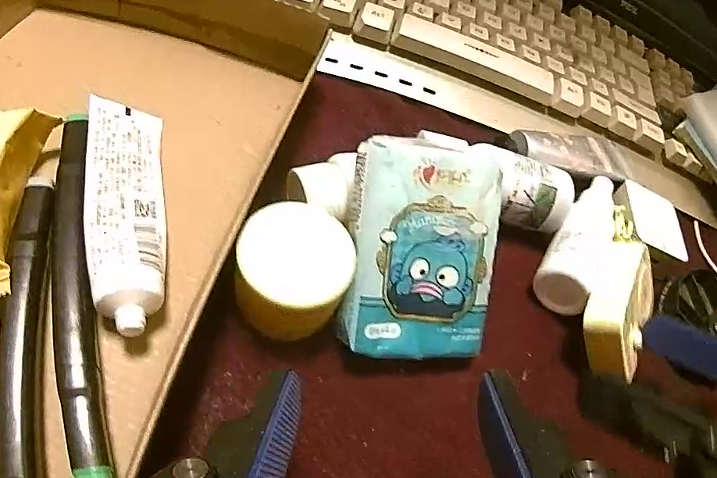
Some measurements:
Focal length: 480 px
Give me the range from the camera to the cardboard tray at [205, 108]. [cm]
21.0 centimetres
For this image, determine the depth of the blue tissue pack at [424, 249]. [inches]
6.6 inches
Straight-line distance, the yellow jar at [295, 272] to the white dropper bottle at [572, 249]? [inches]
4.9 inches
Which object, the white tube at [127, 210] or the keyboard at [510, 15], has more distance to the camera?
the keyboard
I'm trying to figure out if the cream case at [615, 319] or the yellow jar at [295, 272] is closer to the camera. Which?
the yellow jar
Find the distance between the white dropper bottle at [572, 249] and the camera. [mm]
206 millimetres
